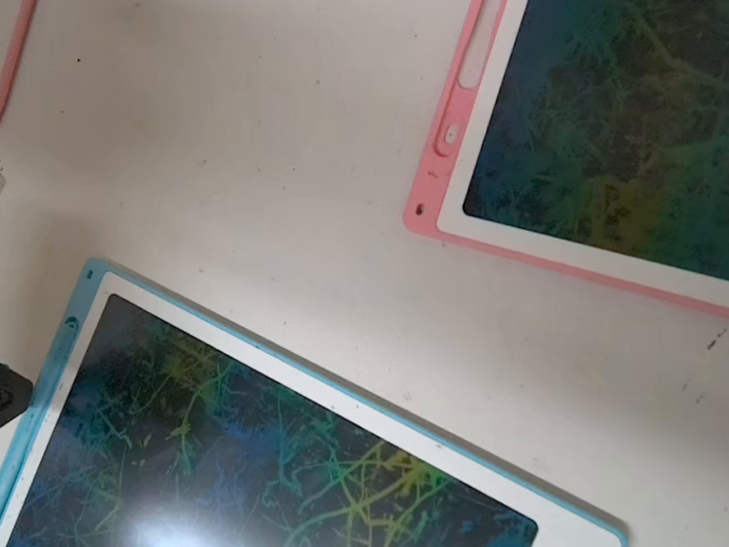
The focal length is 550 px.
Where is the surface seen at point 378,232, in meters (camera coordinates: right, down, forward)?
(0.005, -0.016, 0.258)

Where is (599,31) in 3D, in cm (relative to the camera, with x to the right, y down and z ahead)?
(9.4, -9.1, 25.5)

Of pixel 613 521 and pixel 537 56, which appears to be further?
pixel 537 56

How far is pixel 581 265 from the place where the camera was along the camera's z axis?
0.769ft

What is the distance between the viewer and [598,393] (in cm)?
22.3

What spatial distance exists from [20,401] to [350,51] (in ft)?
0.750

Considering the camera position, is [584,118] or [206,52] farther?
[206,52]

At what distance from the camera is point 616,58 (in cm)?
25.0

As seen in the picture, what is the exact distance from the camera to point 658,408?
21.8 centimetres

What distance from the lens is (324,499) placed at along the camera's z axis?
0.234 m

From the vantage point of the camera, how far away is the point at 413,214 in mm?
256

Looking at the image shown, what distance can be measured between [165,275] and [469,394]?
16.1 cm

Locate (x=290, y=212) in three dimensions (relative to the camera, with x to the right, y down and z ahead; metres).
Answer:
(-0.037, -0.027, 0.271)

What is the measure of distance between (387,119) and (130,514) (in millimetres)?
216

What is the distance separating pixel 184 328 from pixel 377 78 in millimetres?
146

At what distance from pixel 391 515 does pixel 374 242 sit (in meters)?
0.112

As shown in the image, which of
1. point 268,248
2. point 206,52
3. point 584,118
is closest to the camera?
point 584,118

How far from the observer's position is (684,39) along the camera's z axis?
0.246 meters

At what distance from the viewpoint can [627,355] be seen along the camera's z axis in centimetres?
22.5

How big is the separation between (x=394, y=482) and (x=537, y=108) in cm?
15.9

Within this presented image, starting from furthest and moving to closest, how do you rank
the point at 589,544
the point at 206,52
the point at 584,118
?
the point at 206,52 > the point at 584,118 > the point at 589,544

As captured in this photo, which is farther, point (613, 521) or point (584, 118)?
point (584, 118)

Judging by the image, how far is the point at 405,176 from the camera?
10.32 inches
